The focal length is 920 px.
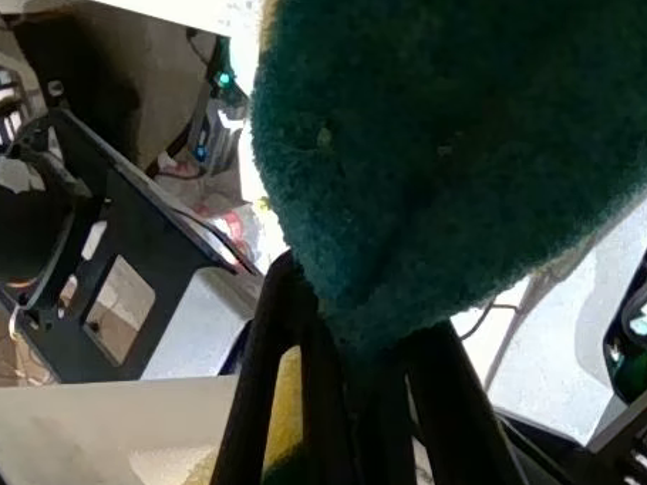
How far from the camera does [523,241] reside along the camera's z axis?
0.11 m

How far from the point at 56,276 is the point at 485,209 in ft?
1.81

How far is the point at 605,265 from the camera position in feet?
3.53

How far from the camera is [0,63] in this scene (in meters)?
2.16

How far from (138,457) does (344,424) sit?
246 millimetres

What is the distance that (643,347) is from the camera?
42.12 inches

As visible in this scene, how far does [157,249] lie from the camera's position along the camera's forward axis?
580 millimetres

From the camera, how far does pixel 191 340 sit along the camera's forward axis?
553 mm

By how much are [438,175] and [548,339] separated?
42.86 inches

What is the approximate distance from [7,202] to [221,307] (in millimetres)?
164

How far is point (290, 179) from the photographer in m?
0.10

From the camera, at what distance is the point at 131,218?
0.60 m

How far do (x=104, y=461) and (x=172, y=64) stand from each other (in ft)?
5.80

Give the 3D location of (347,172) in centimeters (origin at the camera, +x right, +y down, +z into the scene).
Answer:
(0.2, -0.8, 10.5)

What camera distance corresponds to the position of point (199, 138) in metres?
1.99

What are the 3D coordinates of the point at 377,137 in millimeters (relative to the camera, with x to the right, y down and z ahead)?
(6, -12, 105)

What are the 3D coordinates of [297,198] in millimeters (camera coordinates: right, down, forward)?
(-3, -5, 104)
